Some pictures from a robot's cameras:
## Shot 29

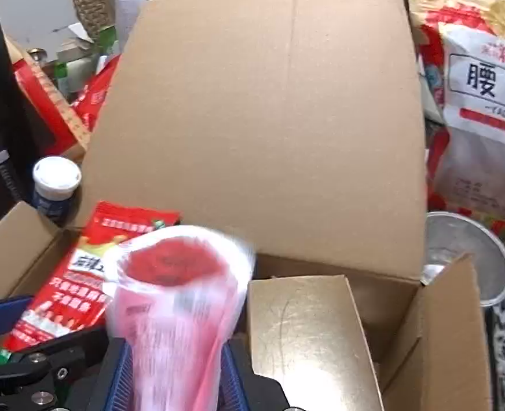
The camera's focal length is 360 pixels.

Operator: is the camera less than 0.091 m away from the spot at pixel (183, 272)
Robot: No
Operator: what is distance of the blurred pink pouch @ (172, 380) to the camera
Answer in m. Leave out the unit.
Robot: 0.11
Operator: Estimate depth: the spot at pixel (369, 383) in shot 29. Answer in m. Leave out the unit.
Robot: 0.10
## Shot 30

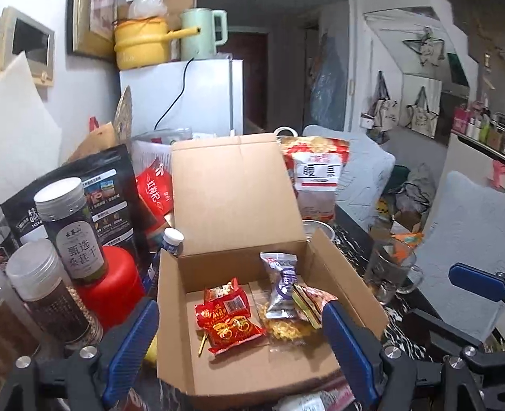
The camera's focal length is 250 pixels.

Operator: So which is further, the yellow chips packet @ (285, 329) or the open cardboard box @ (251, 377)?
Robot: yellow chips packet
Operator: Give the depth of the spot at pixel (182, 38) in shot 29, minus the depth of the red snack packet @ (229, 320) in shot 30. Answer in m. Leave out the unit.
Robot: -0.09
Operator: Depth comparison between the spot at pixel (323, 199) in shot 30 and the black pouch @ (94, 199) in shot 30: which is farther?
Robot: spot at pixel (323, 199) in shot 30
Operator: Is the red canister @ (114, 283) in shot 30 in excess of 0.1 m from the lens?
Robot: Yes
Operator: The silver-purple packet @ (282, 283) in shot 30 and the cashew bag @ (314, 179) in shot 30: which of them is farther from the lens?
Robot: cashew bag
